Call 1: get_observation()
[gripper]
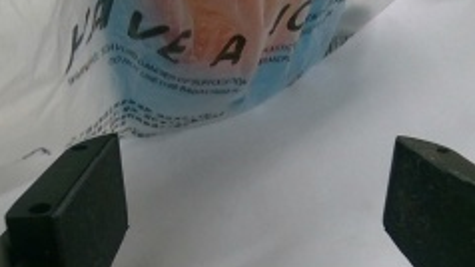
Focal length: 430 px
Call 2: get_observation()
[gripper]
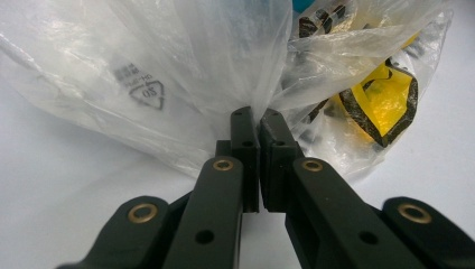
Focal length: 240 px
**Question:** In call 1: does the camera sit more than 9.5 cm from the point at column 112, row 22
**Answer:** Yes

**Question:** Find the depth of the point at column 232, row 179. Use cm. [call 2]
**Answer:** Approx. 6.8 cm

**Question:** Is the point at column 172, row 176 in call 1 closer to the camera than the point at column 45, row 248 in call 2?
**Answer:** No

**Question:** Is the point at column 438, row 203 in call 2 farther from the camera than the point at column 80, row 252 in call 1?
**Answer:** Yes

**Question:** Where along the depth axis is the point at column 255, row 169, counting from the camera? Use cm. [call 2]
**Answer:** Approx. 8.2 cm

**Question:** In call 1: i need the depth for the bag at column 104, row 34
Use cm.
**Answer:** Approx. 14.3 cm

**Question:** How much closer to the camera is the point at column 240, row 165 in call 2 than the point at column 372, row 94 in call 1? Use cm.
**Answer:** 16.6 cm

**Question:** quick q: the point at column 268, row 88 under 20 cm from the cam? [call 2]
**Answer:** Yes

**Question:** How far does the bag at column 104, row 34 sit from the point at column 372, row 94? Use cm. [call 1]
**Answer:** Approx. 15.3 cm

